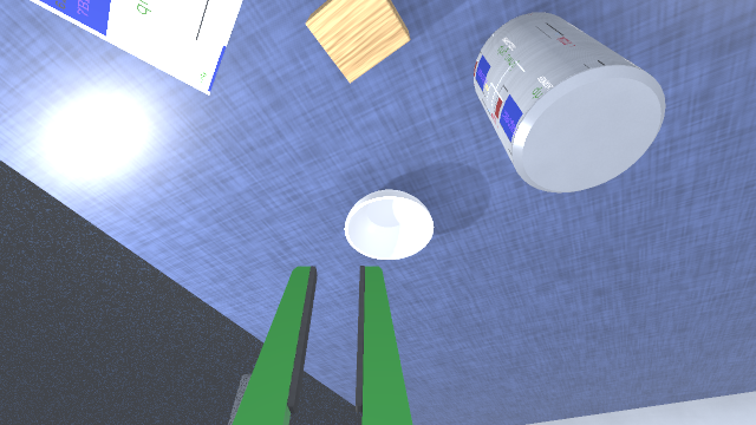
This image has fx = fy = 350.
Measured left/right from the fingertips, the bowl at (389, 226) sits 1in right.
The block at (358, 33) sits 7in from the gripper's fingertips.
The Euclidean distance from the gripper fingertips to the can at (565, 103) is 5in.
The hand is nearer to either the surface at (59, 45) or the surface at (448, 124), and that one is the surface at (448, 124).
